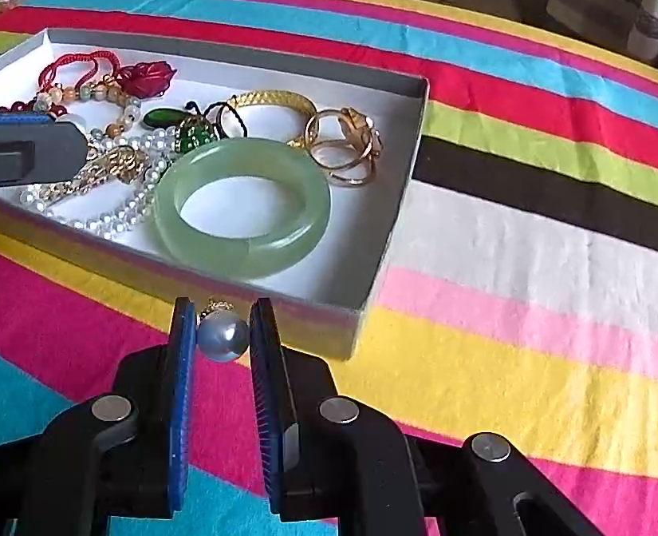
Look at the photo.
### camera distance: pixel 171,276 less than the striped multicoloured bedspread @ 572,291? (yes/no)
Yes

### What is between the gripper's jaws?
A shiny grey pearl-like bead

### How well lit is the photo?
Bright and evenly lit

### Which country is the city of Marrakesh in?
Marrakesh is in Morocco.

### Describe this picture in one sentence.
A black gripper is in front of a shallow box of jewellery, including a pale green bangle and pearl-like beads, on a brightly striped cloth.

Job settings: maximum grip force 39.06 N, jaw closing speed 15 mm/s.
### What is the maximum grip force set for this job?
39.06 N

